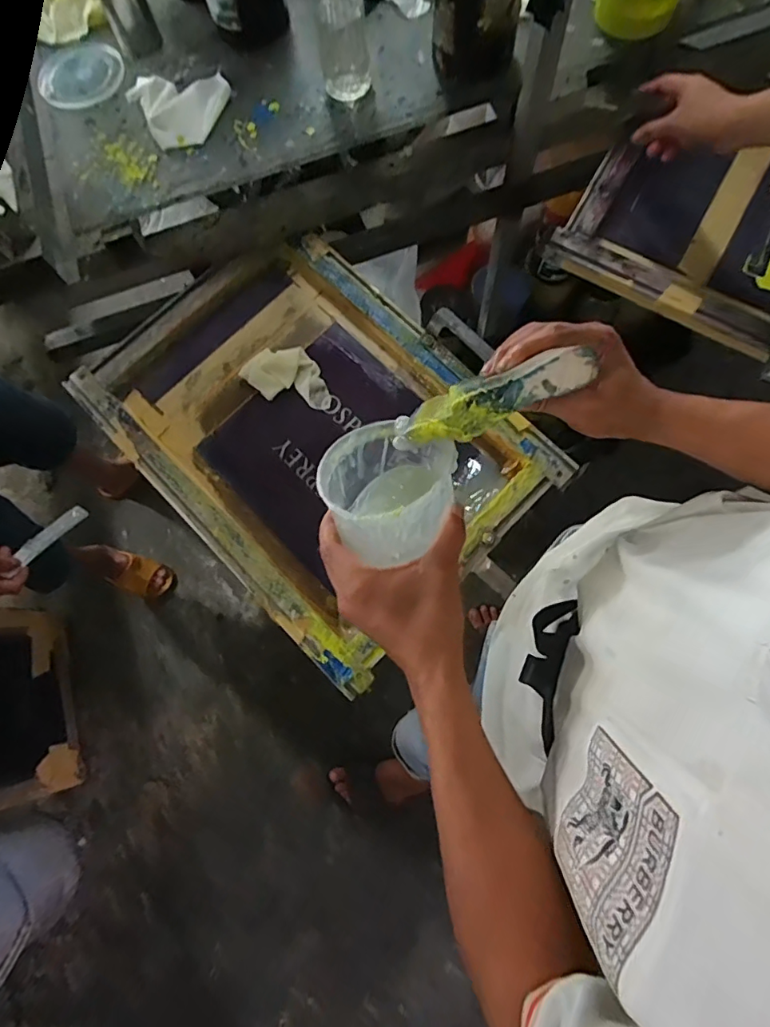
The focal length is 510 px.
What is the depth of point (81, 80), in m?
0.708
